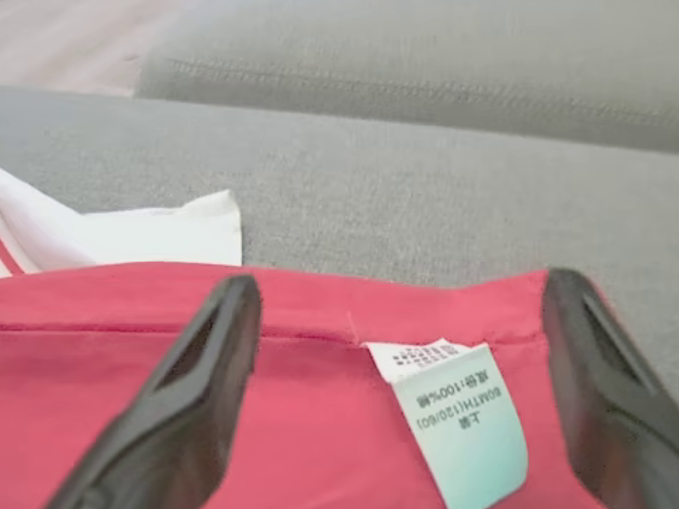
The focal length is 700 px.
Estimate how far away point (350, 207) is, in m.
0.302
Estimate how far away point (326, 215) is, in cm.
29.4
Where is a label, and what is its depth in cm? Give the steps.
Position in the image: (460, 430)
Edges: (413, 435), (507, 389)
Size in the image = √((507 − 413)² + (435 − 389)²) = 105 px
Real size ≈ 2.5 cm
Distance from the camera = focal length × real size / size in the image = 700 × 2.5 / 105 = 16.7 cm
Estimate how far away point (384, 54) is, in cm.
55.5
